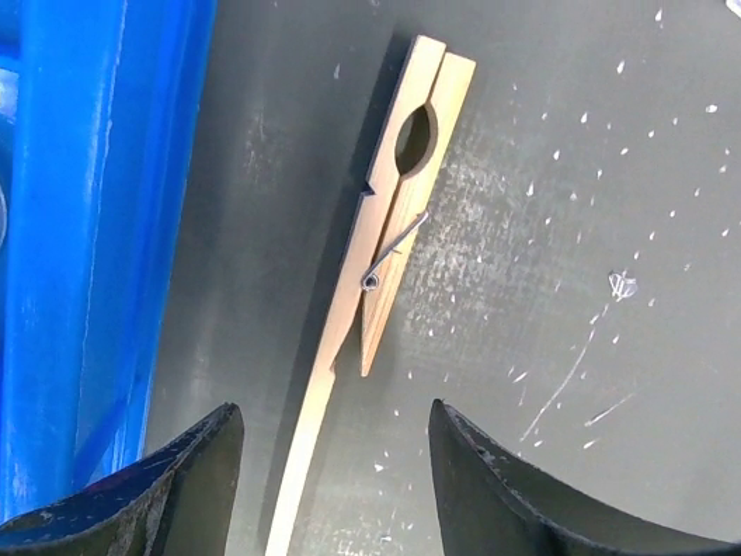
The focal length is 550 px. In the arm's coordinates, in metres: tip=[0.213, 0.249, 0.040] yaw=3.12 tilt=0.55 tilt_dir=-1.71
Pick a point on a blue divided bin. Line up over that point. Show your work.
Blue divided bin: pixel (30, 337)
Going straight down, the gripper lands at: (331, 381)
Offset right in the picture ~ -0.050 m
Offset up in the picture ~ 0.040 m
Picture right, in the arm's axes = (cos(yaw), sin(yaw)) = (cos(3.12), sin(3.12)) = (-1.000, 0.022)
Picture up, in the arm's axes = (-sin(yaw), cos(yaw)) = (-0.022, -1.000)
Move = offset right * picture right + offset up * picture up = -0.050 * (-1.000, 0.022) + 0.040 * (-0.022, -1.000) = (0.049, -0.041) m
Target = tip + move = (0.213, 0.249) + (0.049, -0.041) = (0.262, 0.208) m
Distance to move = sqrt(0.049**2 + (-0.041)**2) = 0.064 m
Lined up before moving (within 0.02 m)? 0.064 >= 0.02, so no
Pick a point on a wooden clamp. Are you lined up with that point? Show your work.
Wooden clamp: pixel (435, 80)
Going straight down, the gripper lands at: (331, 381)
Offset right in the picture ~ 0.026 m
Offset up in the picture ~ 0.085 m
Picture right, in the arm's axes = (cos(yaw), sin(yaw)) = (cos(3.12), sin(3.12)) = (-1.000, 0.022)
Picture up, in the arm's axes = (-sin(yaw), cos(yaw)) = (-0.022, -1.000)
Move = offset right * picture right + offset up * picture up = 0.026 * (-1.000, 0.022) + 0.085 * (-0.022, -1.000) = (-0.028, -0.084) m
Target = tip + move = (0.213, 0.249) + (-0.028, -0.084) = (0.185, 0.165) m
Distance to move = sqrt((-0.028)**2 + (-0.084)**2) = 0.089 m
Lined up (within 0.02 m)? 0.089 >= 0.02, so no
